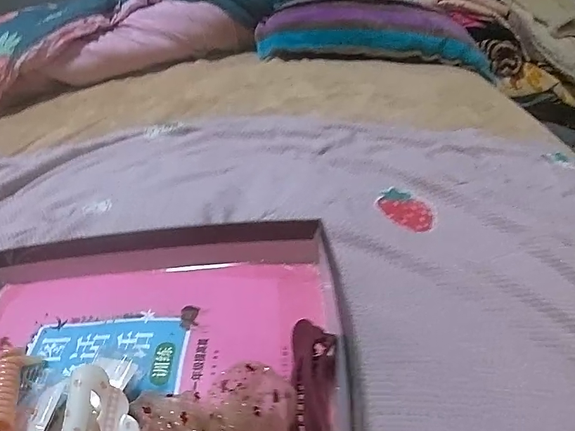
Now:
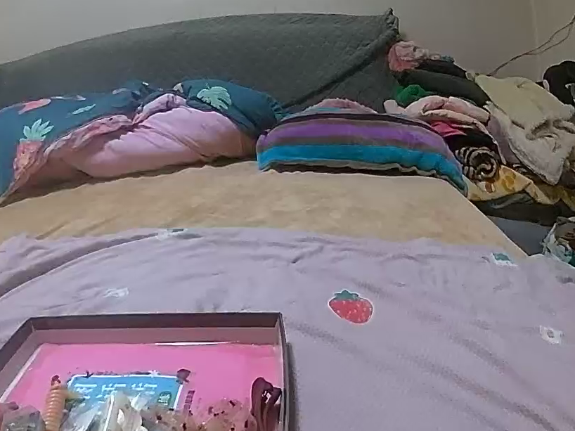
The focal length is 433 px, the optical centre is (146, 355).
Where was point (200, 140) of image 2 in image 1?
[189, 33]
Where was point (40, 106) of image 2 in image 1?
[7, 20]
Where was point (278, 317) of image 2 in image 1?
[317, 225]
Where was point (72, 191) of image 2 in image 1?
[50, 103]
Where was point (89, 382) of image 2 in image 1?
[61, 335]
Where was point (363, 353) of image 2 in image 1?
[436, 274]
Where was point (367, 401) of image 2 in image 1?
[455, 348]
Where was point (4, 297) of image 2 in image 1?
out of view
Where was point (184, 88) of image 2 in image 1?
out of view
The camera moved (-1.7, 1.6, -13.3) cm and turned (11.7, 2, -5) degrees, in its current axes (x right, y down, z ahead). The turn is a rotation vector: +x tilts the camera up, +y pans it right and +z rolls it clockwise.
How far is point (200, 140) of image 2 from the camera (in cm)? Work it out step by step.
Match in image 1: (189, 33)
Lens distortion: too large to triangulate
Depth ≈ 123.6 cm
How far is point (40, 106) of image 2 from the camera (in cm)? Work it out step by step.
Match in image 1: (7, 20)
Lens distortion: too large to triangulate
Depth ≈ 132.0 cm
